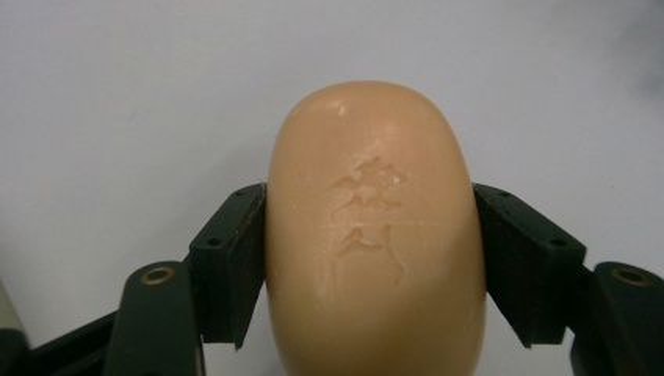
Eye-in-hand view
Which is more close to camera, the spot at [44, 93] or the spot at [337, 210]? the spot at [337, 210]
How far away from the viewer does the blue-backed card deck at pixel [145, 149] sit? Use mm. blue-backed card deck not visible
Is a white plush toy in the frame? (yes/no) no
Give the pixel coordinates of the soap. [375, 235]
